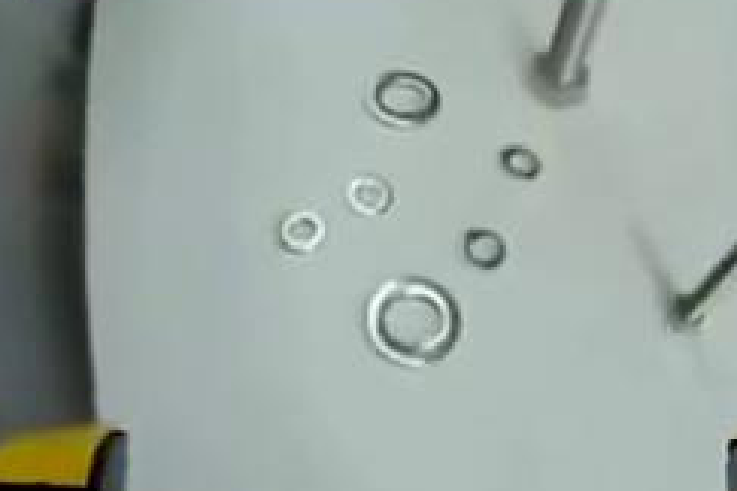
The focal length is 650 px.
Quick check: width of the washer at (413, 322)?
Approx. 3.6 centimeters.
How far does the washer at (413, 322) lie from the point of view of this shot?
Approx. 23.7 centimeters.
